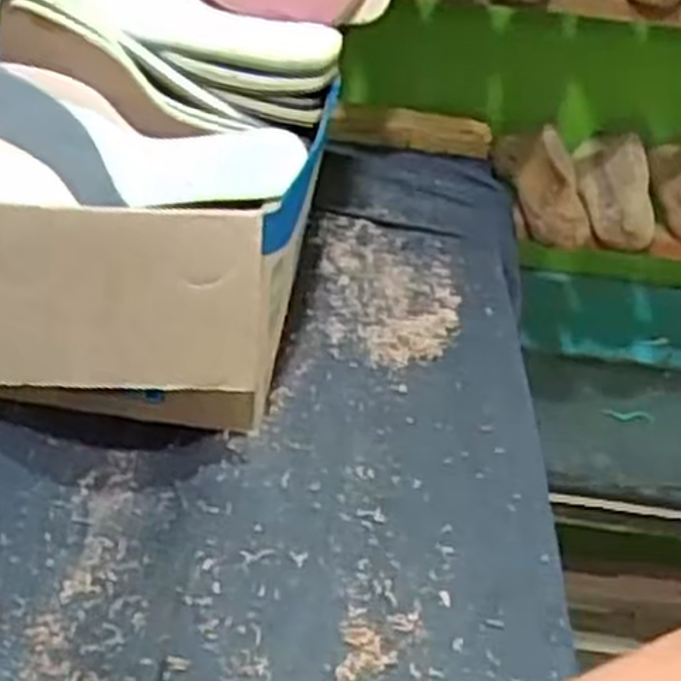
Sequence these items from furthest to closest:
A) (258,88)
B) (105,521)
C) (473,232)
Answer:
(473,232) → (258,88) → (105,521)

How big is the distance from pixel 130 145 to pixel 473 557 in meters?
0.361

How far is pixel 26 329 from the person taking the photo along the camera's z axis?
2.050 ft

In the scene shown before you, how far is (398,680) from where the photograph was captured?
0.573 metres

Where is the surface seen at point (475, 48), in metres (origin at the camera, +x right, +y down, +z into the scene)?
(0.168, -0.365, 1.281)

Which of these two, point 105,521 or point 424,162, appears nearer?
point 105,521

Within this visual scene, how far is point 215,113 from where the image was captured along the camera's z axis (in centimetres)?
76.6

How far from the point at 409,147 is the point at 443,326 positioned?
0.343 meters

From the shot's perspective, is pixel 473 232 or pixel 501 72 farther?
pixel 501 72

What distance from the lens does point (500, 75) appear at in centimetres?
133.9

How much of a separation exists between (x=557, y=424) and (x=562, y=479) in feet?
0.255

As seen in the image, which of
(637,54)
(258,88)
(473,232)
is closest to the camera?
(258,88)

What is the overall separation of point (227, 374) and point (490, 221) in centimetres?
43.9

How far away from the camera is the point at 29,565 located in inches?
24.93

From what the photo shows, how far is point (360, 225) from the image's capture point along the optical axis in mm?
967

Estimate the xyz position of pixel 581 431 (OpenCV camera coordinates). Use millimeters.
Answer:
(274, 103, 1188)

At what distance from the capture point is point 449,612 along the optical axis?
0.610 metres

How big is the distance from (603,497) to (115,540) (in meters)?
0.632

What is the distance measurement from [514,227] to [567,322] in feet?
1.333

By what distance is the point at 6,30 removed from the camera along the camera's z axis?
720 mm

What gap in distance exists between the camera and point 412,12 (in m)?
1.187

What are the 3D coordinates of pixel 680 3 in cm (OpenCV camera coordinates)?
(29.6, -29.3, 89.5)

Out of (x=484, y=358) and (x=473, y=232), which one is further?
(x=473, y=232)
